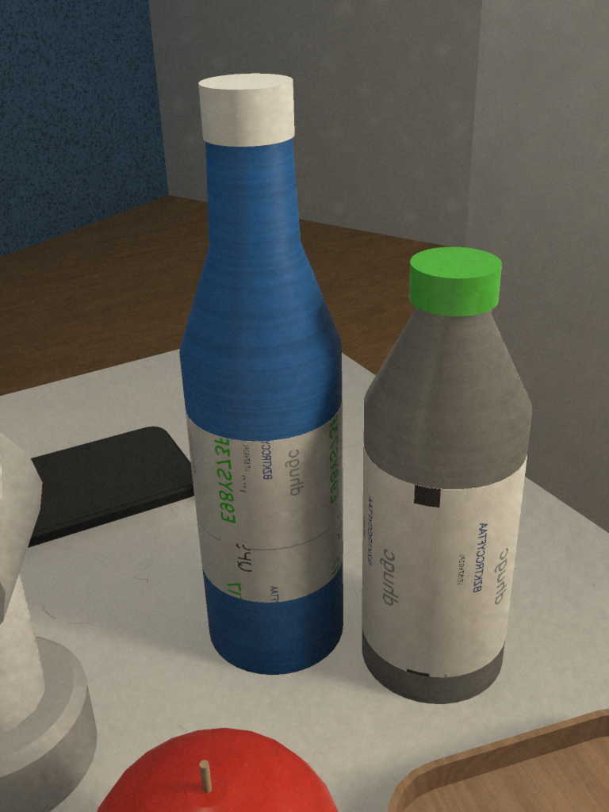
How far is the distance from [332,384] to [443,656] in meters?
0.115

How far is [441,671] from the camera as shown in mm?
340

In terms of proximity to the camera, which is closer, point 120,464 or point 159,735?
point 159,735

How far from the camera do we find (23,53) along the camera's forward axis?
3.197m

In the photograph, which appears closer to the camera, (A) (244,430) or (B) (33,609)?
(A) (244,430)

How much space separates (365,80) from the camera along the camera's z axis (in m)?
3.219

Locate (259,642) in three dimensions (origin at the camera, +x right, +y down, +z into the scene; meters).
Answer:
(-0.018, 0.097, 0.356)

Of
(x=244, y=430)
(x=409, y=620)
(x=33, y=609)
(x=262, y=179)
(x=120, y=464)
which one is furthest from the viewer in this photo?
(x=120, y=464)

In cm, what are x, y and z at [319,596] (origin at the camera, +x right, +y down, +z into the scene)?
(0.6, 7.7, 35.3)

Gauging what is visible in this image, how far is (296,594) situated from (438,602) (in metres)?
0.057

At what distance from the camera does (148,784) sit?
0.240m

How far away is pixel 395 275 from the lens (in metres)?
3.066

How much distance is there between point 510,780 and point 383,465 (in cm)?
12.3

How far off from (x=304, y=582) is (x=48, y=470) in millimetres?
207

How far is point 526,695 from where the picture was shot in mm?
351

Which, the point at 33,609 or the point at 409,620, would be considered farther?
the point at 33,609

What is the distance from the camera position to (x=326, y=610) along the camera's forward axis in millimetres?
360

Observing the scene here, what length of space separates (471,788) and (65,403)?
0.368 meters

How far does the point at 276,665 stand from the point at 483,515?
0.117 metres

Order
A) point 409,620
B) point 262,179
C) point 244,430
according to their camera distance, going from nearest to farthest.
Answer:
point 262,179 < point 244,430 < point 409,620

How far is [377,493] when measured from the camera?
316mm

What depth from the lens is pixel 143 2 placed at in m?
3.608

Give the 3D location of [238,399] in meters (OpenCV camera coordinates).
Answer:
(-0.023, -0.002, 0.300)
